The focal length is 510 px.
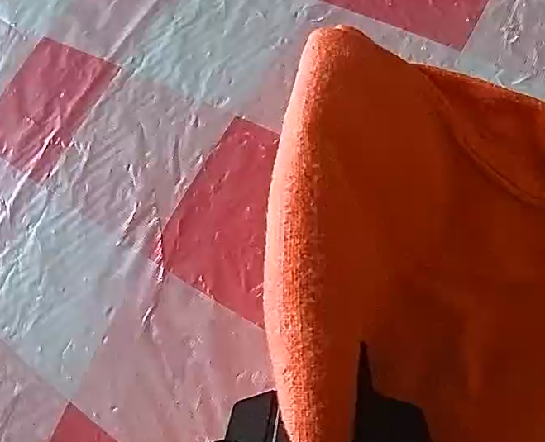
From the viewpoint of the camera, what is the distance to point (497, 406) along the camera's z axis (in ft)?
0.36

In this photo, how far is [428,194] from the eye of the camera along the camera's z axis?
0.395ft

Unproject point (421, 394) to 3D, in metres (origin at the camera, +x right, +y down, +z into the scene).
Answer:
(0.035, 0.042, 0.114)

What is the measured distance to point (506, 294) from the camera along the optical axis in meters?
0.12

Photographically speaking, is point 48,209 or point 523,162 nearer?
point 523,162

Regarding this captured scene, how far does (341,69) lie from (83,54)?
0.13 m

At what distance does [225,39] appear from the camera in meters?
0.18

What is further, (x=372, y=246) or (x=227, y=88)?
(x=227, y=88)

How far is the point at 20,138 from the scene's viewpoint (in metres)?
0.19

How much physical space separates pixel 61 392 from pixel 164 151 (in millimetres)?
87

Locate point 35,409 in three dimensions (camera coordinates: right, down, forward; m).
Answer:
(-0.081, 0.062, 0.151)

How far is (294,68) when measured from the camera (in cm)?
16.6

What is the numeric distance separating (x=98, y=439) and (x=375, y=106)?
0.13m

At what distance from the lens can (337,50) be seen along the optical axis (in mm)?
112

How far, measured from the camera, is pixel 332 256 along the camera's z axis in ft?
0.32

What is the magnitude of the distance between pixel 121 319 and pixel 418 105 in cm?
10.7

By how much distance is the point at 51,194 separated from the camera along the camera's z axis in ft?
0.57

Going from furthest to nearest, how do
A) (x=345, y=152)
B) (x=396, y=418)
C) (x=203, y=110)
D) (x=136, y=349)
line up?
(x=203, y=110)
(x=136, y=349)
(x=345, y=152)
(x=396, y=418)

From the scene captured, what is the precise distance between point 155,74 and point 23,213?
71 millimetres

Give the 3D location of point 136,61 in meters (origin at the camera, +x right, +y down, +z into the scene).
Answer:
(-0.053, -0.060, 0.184)

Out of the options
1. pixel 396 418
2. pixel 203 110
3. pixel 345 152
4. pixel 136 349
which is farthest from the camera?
pixel 203 110

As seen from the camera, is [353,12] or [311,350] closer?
[311,350]
